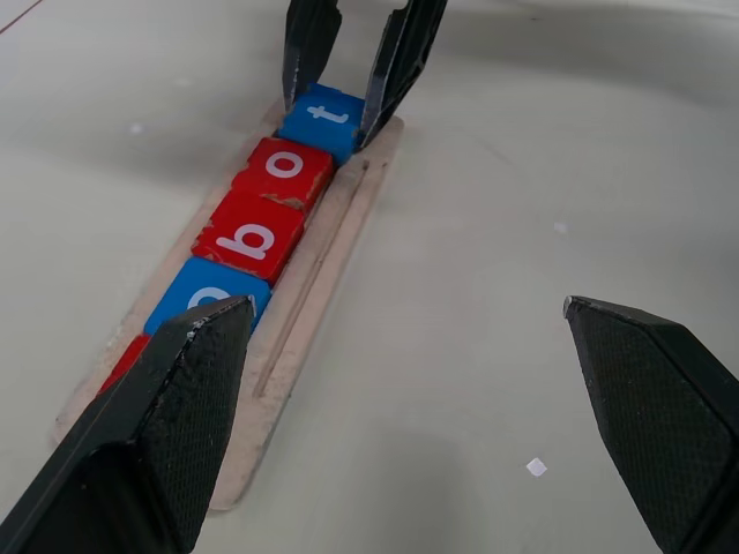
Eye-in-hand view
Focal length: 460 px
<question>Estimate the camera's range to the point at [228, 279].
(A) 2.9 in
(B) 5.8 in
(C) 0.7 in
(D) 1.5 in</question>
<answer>(B)</answer>
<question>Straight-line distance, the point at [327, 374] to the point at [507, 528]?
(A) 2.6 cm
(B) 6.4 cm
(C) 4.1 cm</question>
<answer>(B)</answer>
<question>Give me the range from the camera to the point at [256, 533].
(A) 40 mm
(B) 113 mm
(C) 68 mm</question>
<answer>(B)</answer>
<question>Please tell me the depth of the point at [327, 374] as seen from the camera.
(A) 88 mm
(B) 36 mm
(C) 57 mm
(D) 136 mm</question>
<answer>(D)</answer>
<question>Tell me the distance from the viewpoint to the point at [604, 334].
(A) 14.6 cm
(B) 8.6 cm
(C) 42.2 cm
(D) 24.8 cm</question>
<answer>(B)</answer>
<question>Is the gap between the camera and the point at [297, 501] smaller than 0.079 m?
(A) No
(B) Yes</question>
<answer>(A)</answer>
